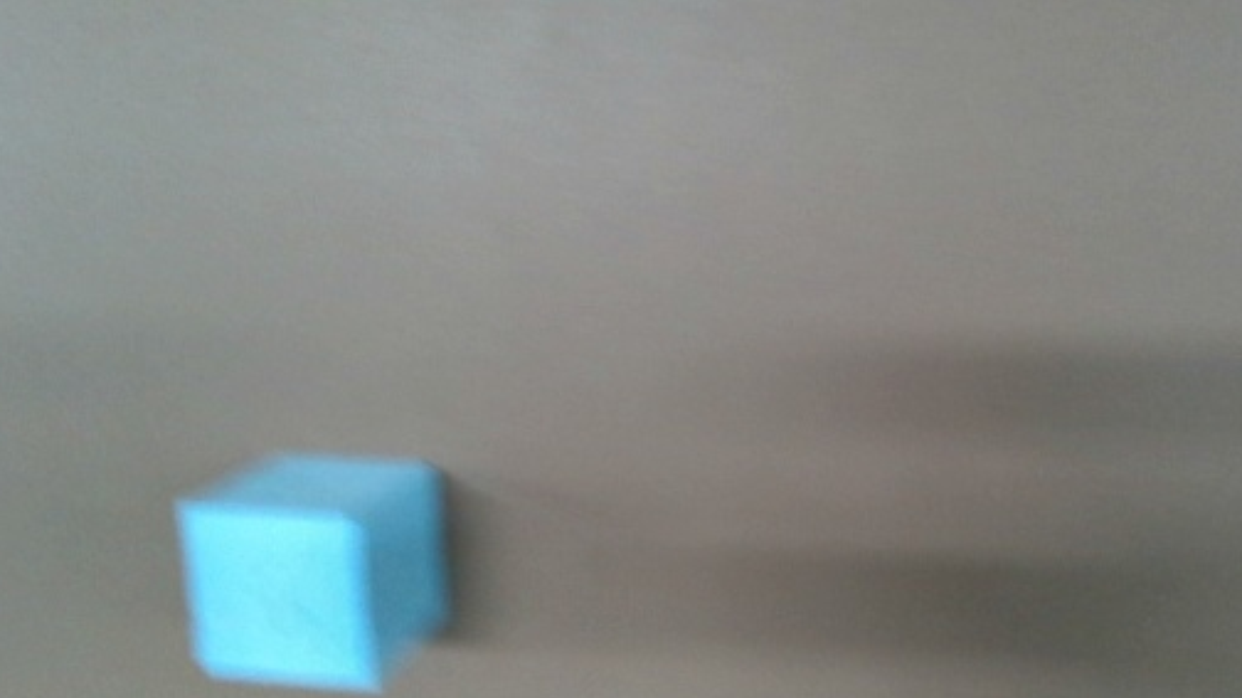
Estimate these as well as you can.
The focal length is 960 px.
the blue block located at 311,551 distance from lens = 11.7 in
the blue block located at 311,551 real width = 3.4 in
